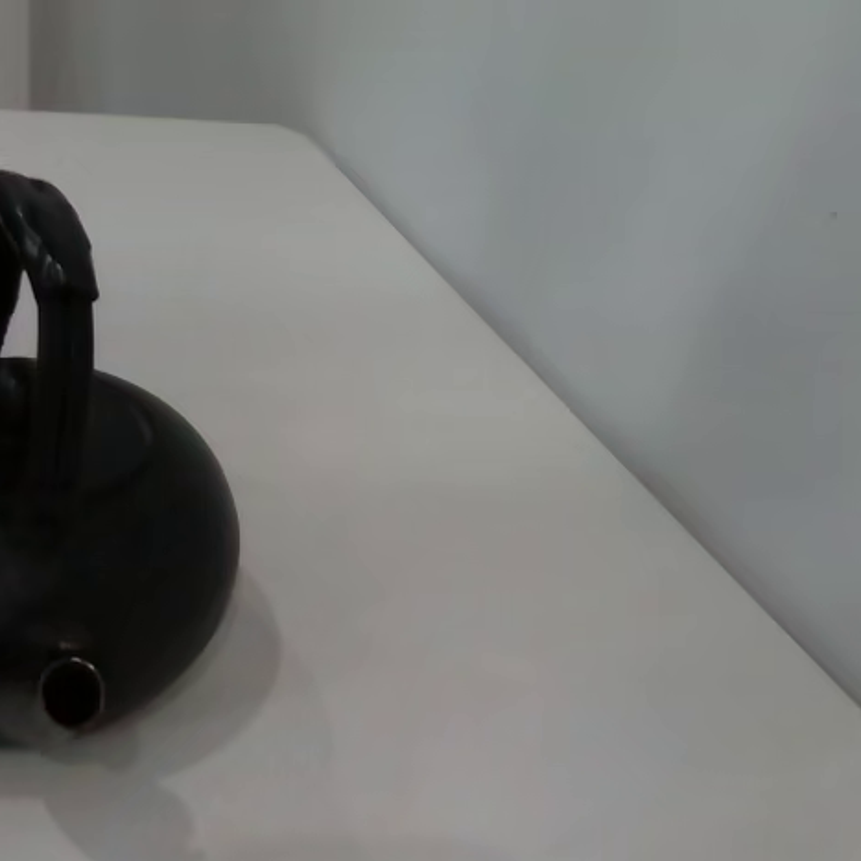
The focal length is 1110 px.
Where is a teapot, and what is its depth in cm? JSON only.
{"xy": [30, 554], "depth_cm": 29.5}
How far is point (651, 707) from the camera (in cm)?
41.4
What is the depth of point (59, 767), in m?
0.337
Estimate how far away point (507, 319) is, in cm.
61.4
